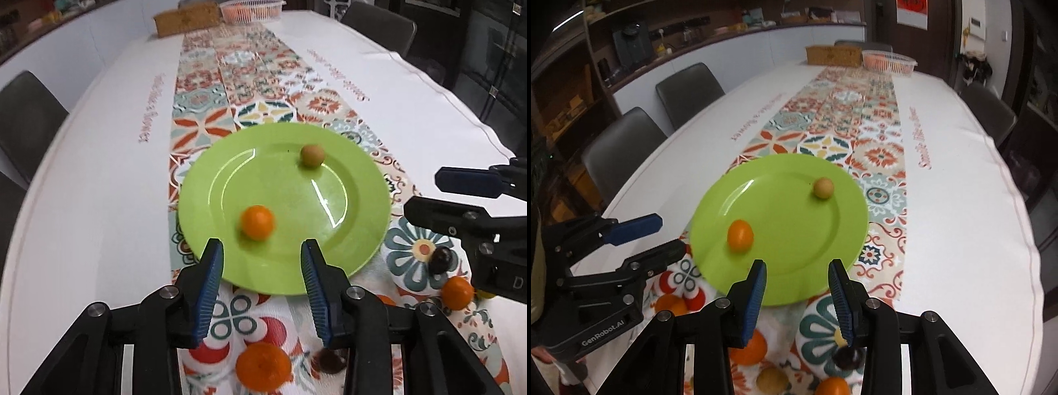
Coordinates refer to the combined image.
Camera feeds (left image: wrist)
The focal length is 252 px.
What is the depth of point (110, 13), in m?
1.276
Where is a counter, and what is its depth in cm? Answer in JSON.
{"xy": [93, 166], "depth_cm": 33.2}
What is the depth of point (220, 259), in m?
0.115
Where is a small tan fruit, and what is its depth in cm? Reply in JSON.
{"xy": [312, 154], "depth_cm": 27.9}
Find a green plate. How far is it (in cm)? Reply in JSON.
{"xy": [290, 268], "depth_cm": 20.3}
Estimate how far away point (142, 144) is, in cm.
35.4
